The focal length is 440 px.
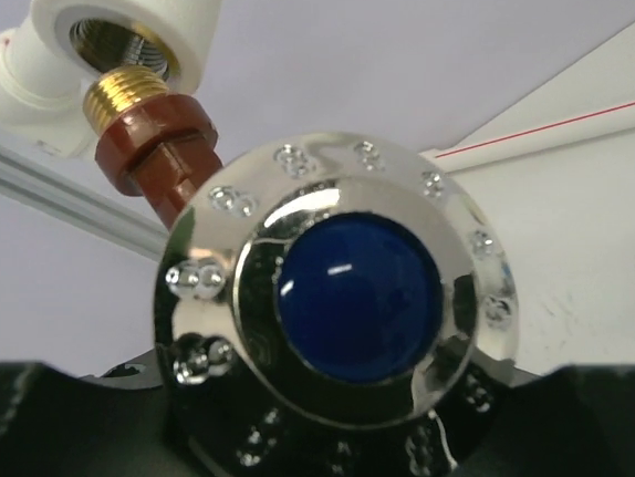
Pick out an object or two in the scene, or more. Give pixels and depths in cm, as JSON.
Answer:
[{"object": "red-brown faucet", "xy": [148, 148], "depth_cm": 9.8}]

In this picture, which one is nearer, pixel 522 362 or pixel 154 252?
pixel 522 362

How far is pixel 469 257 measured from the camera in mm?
74

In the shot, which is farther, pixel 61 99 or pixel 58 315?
pixel 58 315

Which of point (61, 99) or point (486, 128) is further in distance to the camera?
point (486, 128)

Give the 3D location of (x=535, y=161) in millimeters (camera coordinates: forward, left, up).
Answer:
(438, -224, 79)

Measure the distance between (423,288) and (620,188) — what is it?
1.304ft

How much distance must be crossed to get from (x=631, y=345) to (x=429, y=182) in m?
0.344

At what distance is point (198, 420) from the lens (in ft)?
0.201

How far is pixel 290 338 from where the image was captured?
0.065m

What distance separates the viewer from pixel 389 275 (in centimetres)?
7.0

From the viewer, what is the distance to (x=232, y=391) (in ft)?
0.203

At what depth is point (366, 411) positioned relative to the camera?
0.064 meters

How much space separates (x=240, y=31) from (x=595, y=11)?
34.6 cm

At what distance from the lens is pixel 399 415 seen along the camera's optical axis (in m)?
0.064

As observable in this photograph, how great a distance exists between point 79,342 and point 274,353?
1.296 ft

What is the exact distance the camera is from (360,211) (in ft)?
0.236

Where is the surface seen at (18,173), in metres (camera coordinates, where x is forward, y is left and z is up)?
(0.399, 0.275, 0.060)
